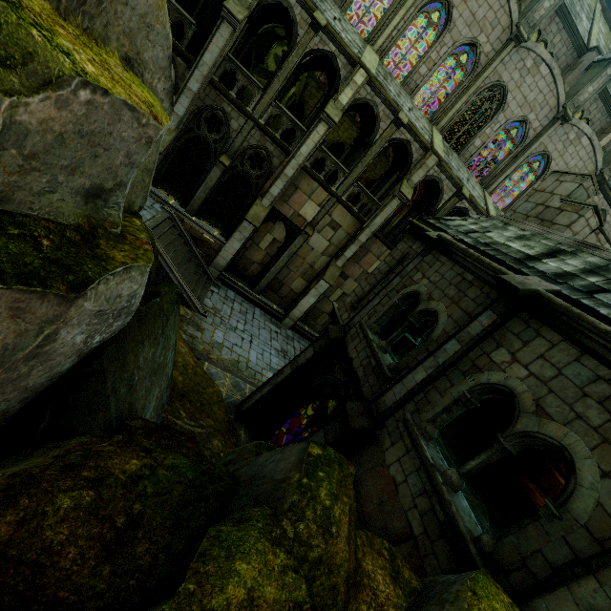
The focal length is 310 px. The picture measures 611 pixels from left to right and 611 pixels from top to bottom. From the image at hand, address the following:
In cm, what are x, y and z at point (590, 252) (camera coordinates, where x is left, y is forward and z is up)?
(-622, 666, 116)

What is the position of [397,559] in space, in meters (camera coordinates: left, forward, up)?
(-1.11, 3.70, -3.08)

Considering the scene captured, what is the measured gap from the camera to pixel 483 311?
6301 millimetres

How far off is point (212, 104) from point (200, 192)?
14.4 ft

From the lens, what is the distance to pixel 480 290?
6.87 meters

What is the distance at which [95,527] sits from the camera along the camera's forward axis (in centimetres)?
271

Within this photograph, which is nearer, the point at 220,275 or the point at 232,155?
the point at 232,155

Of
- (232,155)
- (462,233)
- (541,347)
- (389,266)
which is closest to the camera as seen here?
(541,347)

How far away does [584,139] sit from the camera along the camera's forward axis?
833 inches

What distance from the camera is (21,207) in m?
2.50

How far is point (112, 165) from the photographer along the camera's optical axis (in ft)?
9.59

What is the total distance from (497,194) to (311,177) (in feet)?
99.1

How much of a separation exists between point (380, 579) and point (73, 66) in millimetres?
5419

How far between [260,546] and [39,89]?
381 cm

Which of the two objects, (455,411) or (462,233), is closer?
(455,411)

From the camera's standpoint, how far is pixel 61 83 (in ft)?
7.19

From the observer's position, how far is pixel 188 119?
1598 centimetres

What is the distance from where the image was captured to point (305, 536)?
281 centimetres

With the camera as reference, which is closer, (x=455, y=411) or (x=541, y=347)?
(x=541, y=347)

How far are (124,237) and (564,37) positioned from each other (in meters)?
31.9

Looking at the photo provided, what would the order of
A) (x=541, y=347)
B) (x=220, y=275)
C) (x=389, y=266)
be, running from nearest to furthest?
1. (x=541, y=347)
2. (x=389, y=266)
3. (x=220, y=275)

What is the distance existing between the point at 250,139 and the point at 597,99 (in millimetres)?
26644

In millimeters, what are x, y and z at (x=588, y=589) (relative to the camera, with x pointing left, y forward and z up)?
(-3049, 3291, -3060)
